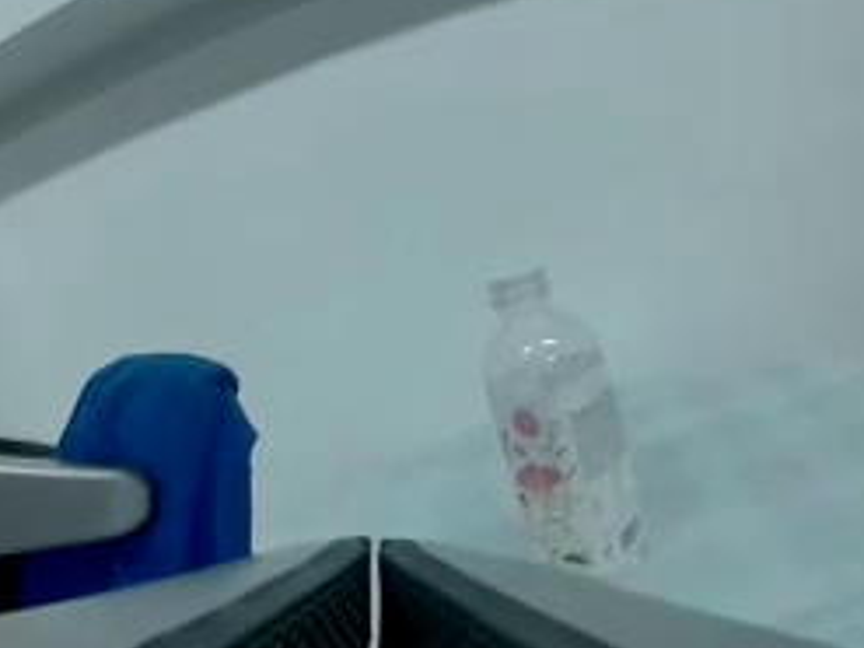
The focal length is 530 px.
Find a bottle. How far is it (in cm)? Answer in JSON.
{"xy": [550, 397], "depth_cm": 31.6}
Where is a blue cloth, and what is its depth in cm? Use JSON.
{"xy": [169, 422], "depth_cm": 18.6}
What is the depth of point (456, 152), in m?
0.711
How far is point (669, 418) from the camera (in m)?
0.551
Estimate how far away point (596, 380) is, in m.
0.328
